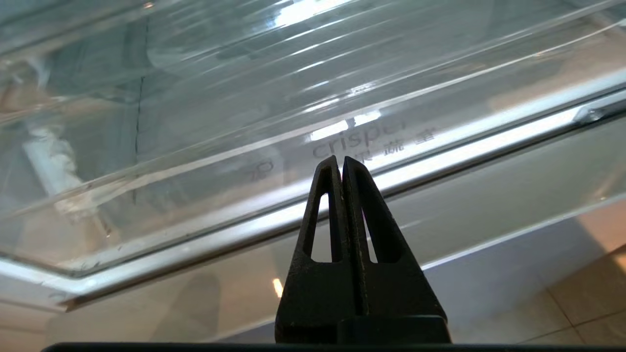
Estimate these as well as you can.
Judging from the image, how far is the surface at (610, 147) from the surface at (585, 47)? [centimeters] Number only.
=> 8.1
How far is the surface at (585, 47) from where the picture was taken? [centimeters] Number only.
=> 23.8
In this image, is the surface at (509, 187) over 40 centimetres away from the camera?
=> No.
How far is the surface at (175, 313) from me, looking through this camera? [centimeters] Number only.
=> 24.0
